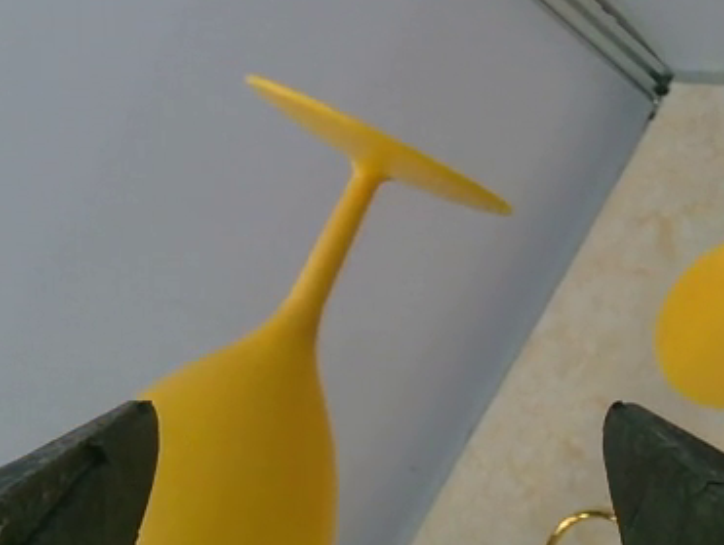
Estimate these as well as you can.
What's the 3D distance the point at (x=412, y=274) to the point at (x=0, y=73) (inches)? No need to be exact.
17 in

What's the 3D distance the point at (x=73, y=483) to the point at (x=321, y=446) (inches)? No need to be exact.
4 in

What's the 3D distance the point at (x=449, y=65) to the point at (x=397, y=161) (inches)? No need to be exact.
24 in

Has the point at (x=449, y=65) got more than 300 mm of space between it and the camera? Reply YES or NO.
YES

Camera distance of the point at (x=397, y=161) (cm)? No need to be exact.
19 cm

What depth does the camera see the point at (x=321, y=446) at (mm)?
202 mm

